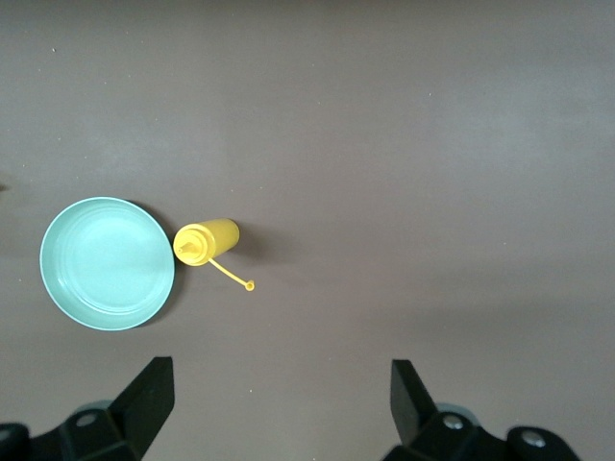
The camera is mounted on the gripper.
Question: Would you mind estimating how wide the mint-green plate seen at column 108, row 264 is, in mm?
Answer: Somewhere near 196 mm.

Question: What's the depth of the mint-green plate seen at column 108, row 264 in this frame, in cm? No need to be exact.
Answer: Roughly 56 cm from the viewpoint.

